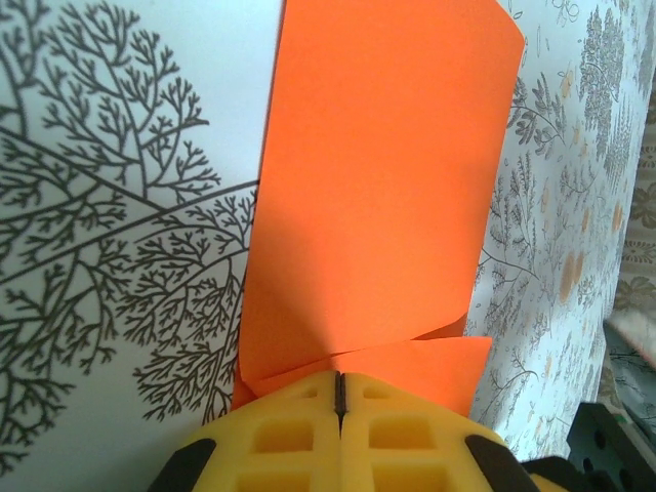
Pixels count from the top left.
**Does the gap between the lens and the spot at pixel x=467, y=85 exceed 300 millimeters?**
No

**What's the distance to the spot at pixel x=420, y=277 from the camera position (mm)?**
Looks like 121 millimeters.

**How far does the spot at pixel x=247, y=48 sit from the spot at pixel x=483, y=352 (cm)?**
I'd say 14.6 centimeters.

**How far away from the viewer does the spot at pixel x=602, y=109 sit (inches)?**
I'd say 11.8 inches.

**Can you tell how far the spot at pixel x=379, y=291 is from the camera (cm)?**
The spot at pixel x=379, y=291 sits about 10.6 centimeters away.

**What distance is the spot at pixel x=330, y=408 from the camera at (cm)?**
Roughly 7.3 centimeters from the viewpoint.

